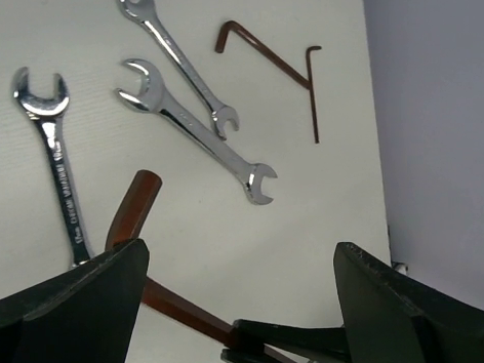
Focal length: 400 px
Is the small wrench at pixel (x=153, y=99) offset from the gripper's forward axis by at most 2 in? No
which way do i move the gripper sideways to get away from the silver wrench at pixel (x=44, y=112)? right
